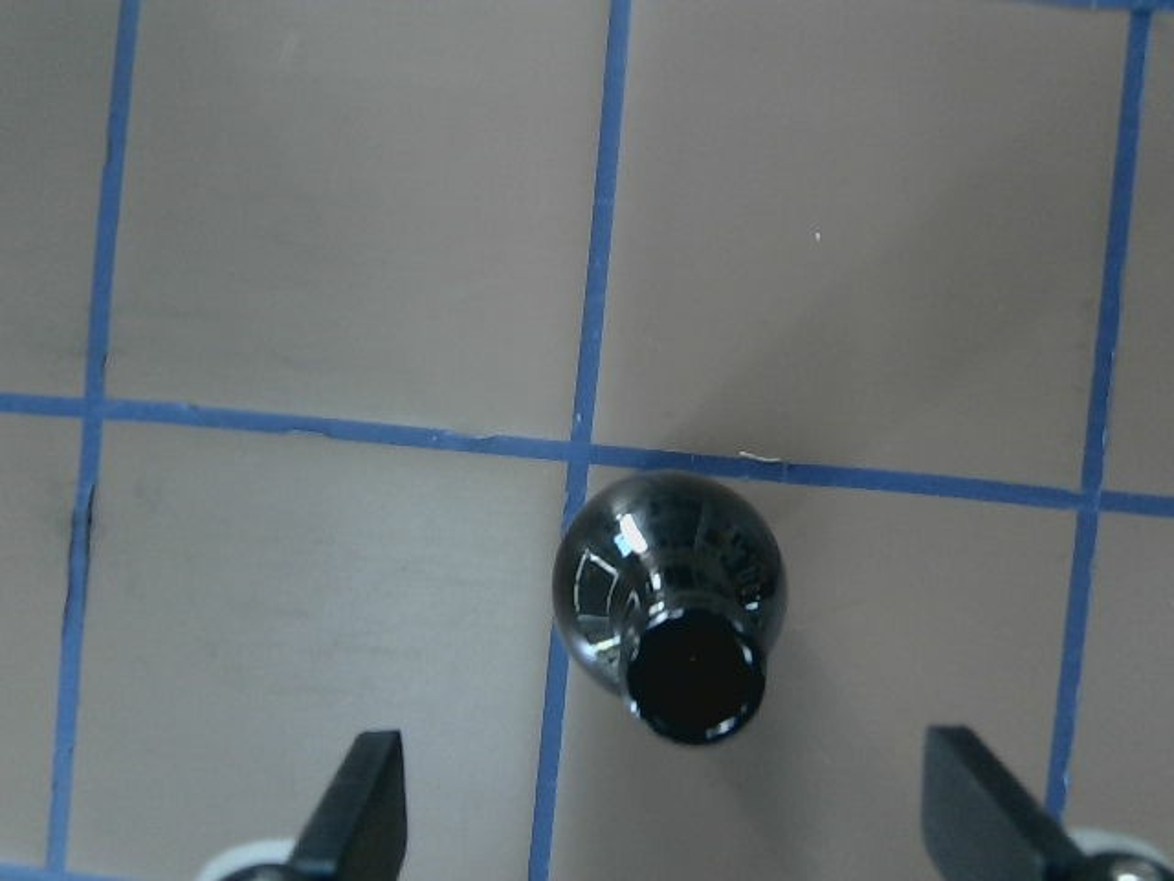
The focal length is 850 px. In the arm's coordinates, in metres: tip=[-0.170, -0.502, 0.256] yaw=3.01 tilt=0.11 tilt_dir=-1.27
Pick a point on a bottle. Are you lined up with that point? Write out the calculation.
Bottle: at (674, 624)
Where the gripper would land: (649, 637)
Error right in the image ≈ 0.008 m
Error up in the image ≈ 0.004 m
Image right, in the arm's axes = (cos(yaw), sin(yaw)) = (cos(3.01), sin(3.01)) = (-0.991, 0.131)
Image up, in the arm's axes = (-sin(yaw), cos(yaw)) = (-0.131, -0.991)
Move = error right × image right + error up × image up = 0.008 × (-0.991, 0.131) + 0.004 × (-0.131, -0.991) = (-0.008, -0.003) m
New position = tip + move = (-0.170, -0.502) + (-0.008, -0.003) = (-0.178, -0.505) m
Length of the move = √((-0.008)² + (-0.003)²) = 0.009 m
Lined up (within 0.02 m)? 0.009 < 0.02, so yes
